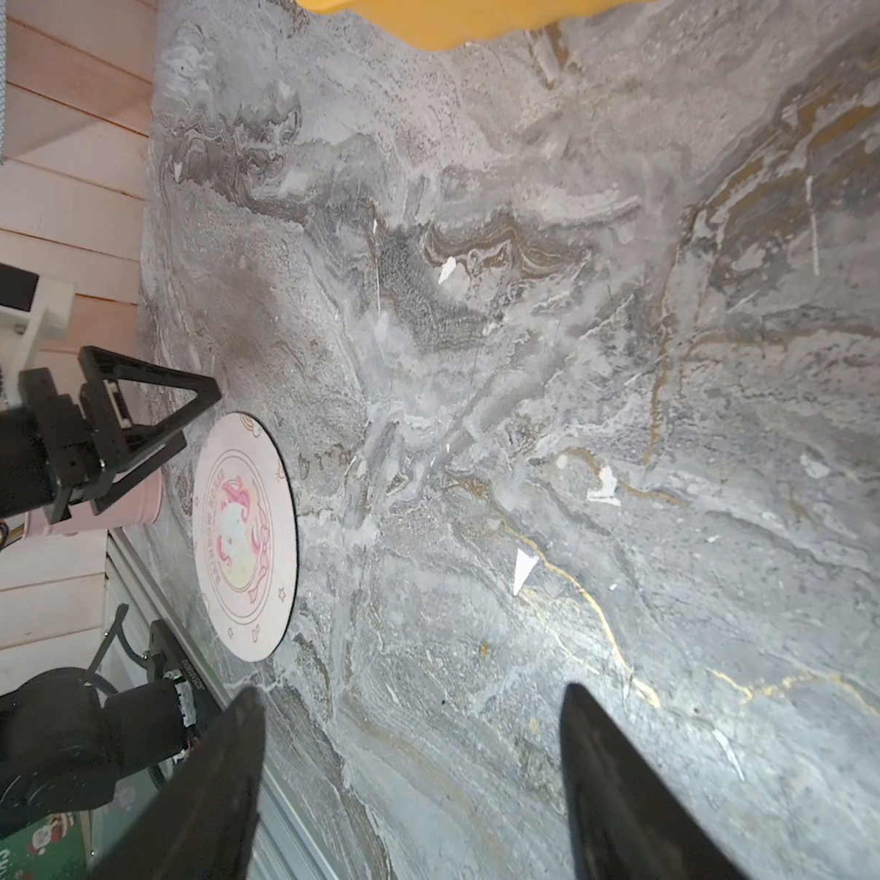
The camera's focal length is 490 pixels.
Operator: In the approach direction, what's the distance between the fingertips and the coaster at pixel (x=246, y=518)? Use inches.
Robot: 10in.
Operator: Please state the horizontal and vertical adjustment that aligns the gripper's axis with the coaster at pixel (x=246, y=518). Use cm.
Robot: Left by 14cm, down by 14cm.
